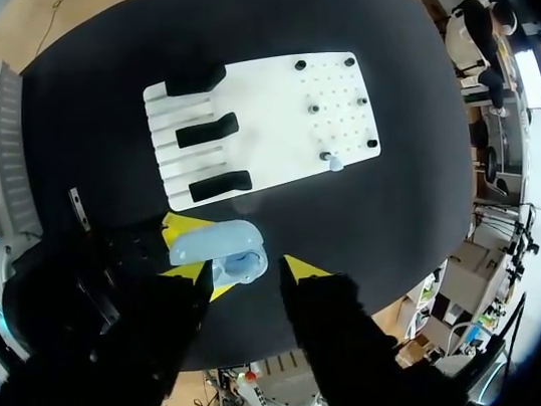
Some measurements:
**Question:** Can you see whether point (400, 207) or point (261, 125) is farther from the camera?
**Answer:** point (400, 207)

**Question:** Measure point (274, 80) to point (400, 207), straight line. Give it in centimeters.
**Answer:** 28.6

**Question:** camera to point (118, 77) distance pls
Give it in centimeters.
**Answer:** 18.5

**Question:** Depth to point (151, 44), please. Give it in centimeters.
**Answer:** 18.5

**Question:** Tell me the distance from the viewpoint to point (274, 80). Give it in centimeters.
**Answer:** 22.6

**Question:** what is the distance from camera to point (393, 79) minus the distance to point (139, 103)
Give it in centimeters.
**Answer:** 6.6

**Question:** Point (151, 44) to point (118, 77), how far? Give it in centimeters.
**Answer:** 6.1

